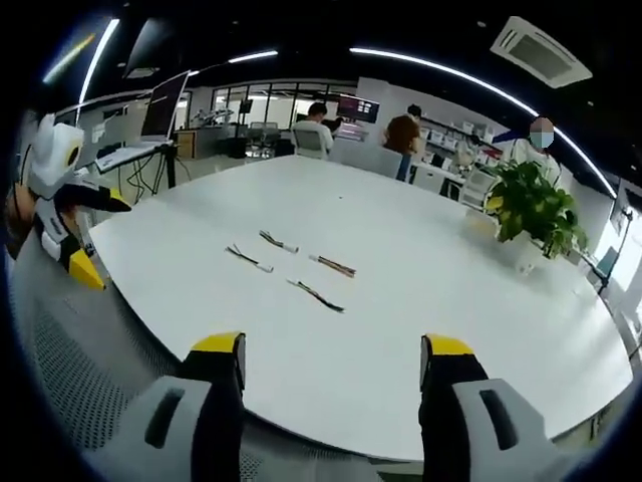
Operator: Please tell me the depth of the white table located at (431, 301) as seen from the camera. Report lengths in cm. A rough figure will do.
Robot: approximately 31 cm
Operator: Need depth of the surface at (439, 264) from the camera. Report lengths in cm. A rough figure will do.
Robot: approximately 42 cm
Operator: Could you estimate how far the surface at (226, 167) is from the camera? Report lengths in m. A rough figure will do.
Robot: approximately 3.53 m
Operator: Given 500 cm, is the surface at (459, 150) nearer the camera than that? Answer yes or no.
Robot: yes
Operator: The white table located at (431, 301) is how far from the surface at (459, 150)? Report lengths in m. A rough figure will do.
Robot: approximately 4.23 m
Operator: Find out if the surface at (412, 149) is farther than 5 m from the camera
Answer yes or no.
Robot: no
